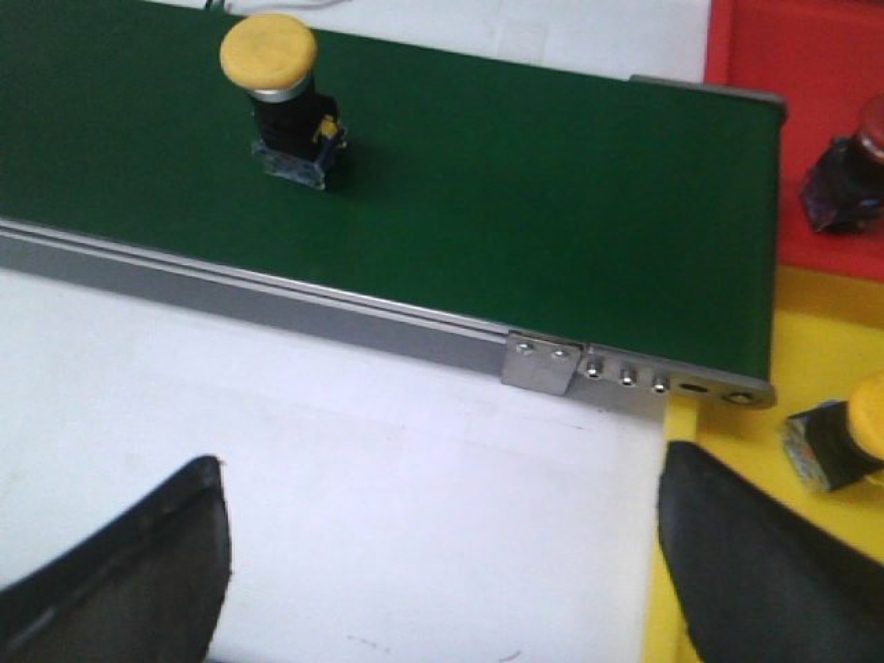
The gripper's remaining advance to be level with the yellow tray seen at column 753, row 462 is 192 mm.
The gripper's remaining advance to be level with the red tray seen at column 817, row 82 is 355 mm.
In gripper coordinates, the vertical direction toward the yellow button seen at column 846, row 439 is down.
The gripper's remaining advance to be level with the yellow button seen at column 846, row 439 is 154 mm.
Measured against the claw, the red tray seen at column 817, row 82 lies right.
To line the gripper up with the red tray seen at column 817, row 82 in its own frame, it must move 57 mm up.
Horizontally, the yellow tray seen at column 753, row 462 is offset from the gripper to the right.
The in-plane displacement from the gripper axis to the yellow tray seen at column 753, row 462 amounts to 150 mm right and 114 mm down.
